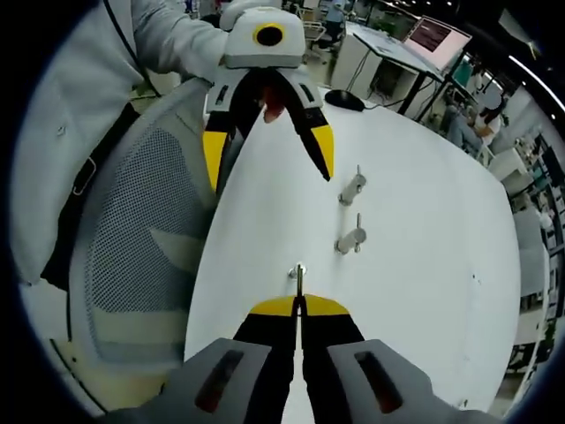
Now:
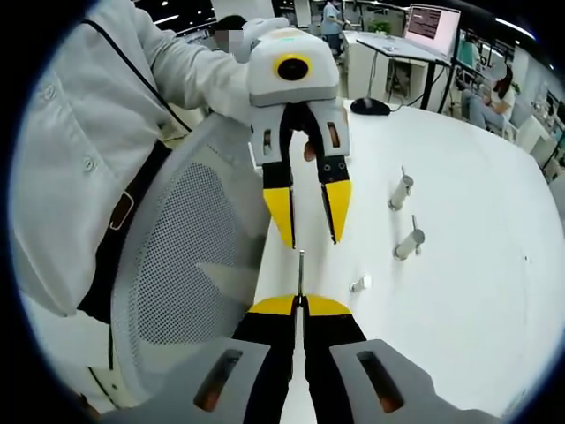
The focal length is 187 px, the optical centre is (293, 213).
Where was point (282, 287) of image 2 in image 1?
[226, 262]
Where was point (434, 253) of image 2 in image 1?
[376, 253]
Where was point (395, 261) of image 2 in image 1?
[335, 253]
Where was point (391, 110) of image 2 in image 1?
[365, 108]
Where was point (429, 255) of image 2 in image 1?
[370, 254]
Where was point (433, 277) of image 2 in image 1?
[372, 275]
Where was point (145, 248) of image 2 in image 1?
[102, 213]
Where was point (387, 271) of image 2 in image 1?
[327, 262]
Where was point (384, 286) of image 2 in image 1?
[321, 275]
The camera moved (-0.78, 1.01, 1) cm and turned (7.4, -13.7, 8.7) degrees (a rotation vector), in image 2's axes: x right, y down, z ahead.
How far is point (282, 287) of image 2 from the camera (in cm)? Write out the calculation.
Match in image 1: (226, 262)
Lens distortion: small
With the camera's turn undone = (226, 262) rotated by (-7.4, 13.7, -8.7) degrees = (281, 292)
Parallax in y = 292 - 287 = 5 px, too small to triangulate
Depth by eye: about 24.0 cm
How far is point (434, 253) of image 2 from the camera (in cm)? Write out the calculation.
Match in image 1: (376, 253)
Lens distortion: too large to triangulate
Depth by eye: about 22.3 cm
